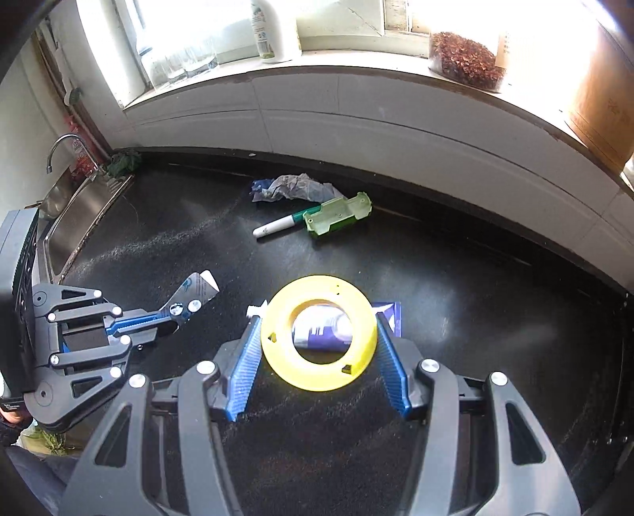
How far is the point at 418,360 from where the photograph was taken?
80mm

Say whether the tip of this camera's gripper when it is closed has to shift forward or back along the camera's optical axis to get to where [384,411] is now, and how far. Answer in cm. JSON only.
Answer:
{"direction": "forward", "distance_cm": 5.6}

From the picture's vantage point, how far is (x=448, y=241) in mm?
264

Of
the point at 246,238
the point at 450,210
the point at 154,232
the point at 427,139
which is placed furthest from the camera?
the point at 154,232

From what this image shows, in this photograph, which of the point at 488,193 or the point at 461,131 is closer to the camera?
the point at 461,131

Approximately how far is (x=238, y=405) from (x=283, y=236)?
0.242 meters

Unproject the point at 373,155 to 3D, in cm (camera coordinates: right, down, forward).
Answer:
(6.4, -12.1, 25.8)

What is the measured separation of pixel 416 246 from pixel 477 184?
4.08 inches

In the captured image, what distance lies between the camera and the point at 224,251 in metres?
0.299

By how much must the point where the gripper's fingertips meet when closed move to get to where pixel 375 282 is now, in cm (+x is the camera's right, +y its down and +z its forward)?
(5.9, -1.3, 12.3)

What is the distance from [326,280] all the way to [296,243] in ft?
0.547

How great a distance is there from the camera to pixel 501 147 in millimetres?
164

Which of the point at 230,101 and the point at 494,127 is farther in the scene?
the point at 230,101

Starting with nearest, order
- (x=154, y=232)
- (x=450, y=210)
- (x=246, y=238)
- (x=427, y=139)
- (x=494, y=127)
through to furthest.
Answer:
(x=494, y=127) → (x=427, y=139) → (x=450, y=210) → (x=246, y=238) → (x=154, y=232)

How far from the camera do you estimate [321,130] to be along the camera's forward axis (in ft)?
0.857

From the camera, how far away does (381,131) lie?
22.7cm

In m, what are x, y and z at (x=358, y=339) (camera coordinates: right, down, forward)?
(0.018, 0.037, 0.109)

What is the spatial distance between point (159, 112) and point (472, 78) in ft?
1.660

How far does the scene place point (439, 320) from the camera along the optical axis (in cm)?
22.1

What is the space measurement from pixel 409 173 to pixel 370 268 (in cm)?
11.9

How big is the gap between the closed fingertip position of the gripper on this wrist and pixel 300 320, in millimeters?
102

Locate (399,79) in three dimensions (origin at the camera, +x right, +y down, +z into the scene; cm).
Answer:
(7.3, -16.4, 16.6)

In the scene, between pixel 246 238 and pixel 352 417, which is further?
pixel 246 238

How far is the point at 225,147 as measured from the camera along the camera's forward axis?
36.1 centimetres

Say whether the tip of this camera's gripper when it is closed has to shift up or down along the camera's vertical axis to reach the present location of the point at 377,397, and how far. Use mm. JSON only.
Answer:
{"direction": "down", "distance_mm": 90}

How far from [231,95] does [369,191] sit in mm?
229

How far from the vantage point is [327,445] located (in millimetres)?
175
